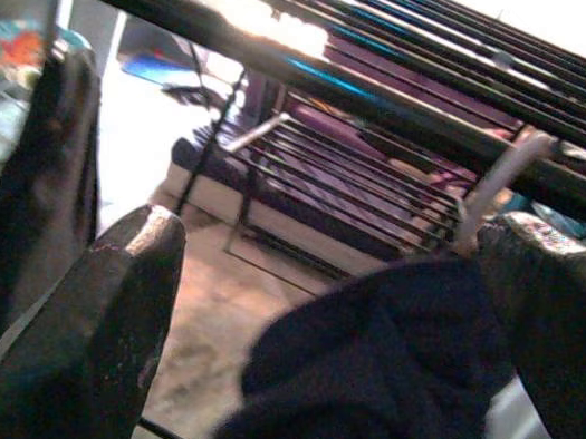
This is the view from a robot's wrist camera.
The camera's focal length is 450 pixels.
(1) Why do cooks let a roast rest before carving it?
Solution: Resting lets the meat hold on to more of its juices, so less runs out when it's sliced.
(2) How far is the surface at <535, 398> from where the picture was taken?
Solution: about 8.3cm
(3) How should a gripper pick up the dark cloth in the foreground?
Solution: Pinch a raised fold of the fabric and lift it slowly so it doesn't snag on the metal bars.
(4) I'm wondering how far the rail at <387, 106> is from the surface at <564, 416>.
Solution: about 16.8cm
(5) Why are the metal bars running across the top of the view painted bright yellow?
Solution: They aren't yellow; those bars are black, with some shiny highlights where light hits them.
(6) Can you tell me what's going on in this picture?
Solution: It's a tilted, slightly blurry view of a room with black metal rack bars across the top, dark fabric in the foreground, and what looks like a bed with purple bedding behind another rack.
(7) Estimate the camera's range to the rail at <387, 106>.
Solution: about 21.8cm
